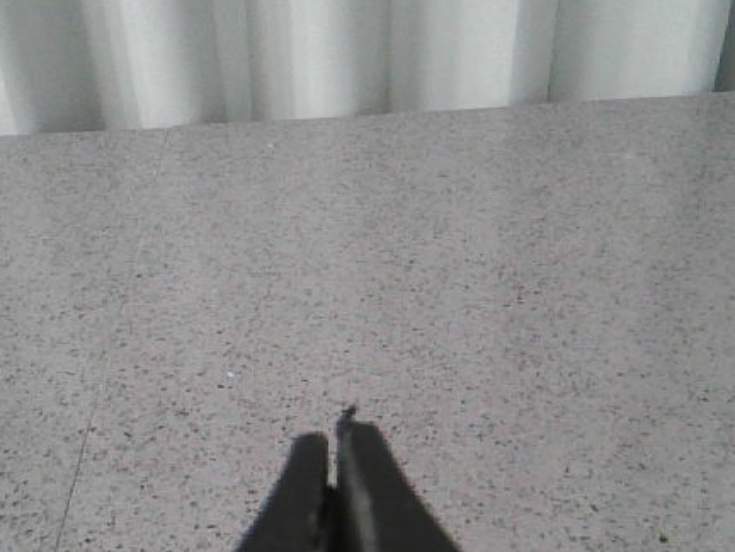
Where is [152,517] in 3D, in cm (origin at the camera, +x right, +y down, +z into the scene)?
(-8.8, 9.8, 34.1)

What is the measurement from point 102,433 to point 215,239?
0.552 ft

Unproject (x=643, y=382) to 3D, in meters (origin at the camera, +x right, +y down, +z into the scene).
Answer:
(0.131, 0.050, 0.408)

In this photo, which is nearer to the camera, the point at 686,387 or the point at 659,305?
the point at 686,387

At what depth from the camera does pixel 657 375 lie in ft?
1.350

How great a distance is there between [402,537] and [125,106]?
634 millimetres

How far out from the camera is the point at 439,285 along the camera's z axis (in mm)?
473

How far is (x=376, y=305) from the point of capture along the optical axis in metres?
0.458

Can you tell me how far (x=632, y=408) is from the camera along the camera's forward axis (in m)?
0.394

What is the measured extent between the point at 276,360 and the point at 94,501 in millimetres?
113

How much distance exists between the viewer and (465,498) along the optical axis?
1.148 feet

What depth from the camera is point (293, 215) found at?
53.8 centimetres

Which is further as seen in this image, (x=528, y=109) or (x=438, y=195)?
(x=528, y=109)

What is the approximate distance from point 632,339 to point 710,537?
119mm

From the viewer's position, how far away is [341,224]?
52.9 centimetres

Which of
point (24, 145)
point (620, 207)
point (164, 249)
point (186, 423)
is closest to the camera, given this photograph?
point (186, 423)

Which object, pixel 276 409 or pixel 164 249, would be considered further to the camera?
pixel 164 249

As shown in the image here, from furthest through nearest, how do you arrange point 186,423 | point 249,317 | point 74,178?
point 74,178
point 249,317
point 186,423

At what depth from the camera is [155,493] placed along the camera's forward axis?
0.351 metres

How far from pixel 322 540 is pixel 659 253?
450 mm

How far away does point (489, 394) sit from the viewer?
40.0 centimetres

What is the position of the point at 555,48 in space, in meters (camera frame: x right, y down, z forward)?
(0.152, -0.185, 0.690)

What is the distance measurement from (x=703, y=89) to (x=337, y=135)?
310 mm
